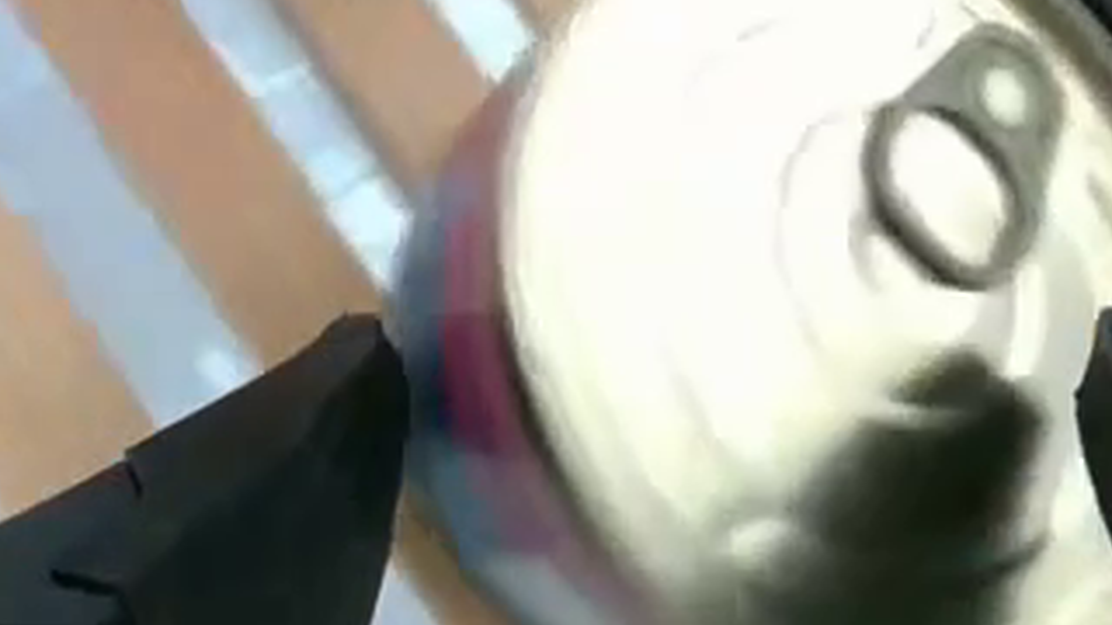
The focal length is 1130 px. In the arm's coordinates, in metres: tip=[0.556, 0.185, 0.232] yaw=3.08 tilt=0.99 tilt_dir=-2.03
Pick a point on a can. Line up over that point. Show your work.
Can: at (800, 206)
Spot straight below the gripper: (739, 374)
Gap right in the image: about -0.004 m
Gap up in the image: about 0.010 m
Image right, in the arm's axes = (cos(yaw), sin(yaw)) = (cos(3.08), sin(3.08)) = (-0.998, 0.062)
Image up, in the arm's axes = (-sin(yaw), cos(yaw)) = (-0.062, -0.998)
Move = gap right * image right + gap up * image up = -0.004 * (-0.998, 0.062) + 0.010 * (-0.062, -0.998) = (0.003, -0.010) m
Target = tip + move = (0.556, 0.185) + (0.003, -0.010) = (0.559, 0.175) m
Length of the move = sqrt(0.003^2 + (-0.010)^2) = 0.010 m
Lined up already (within 0.02 m)? 0.010 < 0.02, so yes
